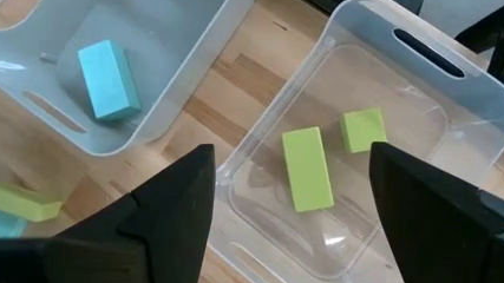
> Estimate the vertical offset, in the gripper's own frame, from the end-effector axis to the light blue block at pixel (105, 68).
down: 36 millimeters
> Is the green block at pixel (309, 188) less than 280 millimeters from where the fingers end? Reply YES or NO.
YES
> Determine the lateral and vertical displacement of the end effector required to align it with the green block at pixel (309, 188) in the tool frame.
right: 25 millimeters, down: 112 millimeters
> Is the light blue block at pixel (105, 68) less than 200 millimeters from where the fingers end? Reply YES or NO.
NO
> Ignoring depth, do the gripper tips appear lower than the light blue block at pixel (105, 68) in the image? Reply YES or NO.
YES
